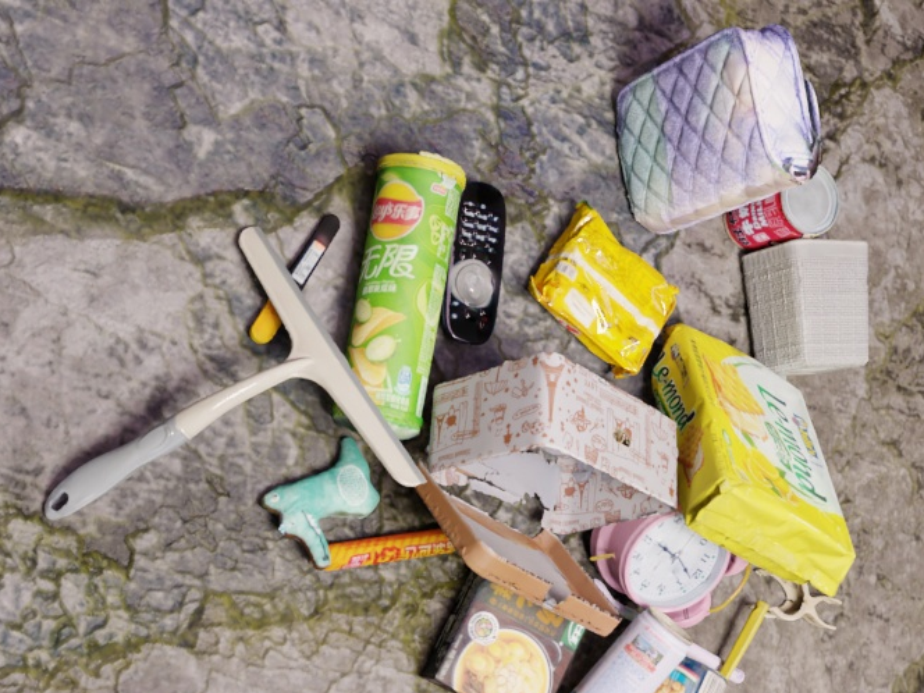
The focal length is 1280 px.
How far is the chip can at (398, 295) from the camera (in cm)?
100.9
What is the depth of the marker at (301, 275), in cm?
100.1
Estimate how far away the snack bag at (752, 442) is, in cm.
109.5
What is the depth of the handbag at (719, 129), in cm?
107.6
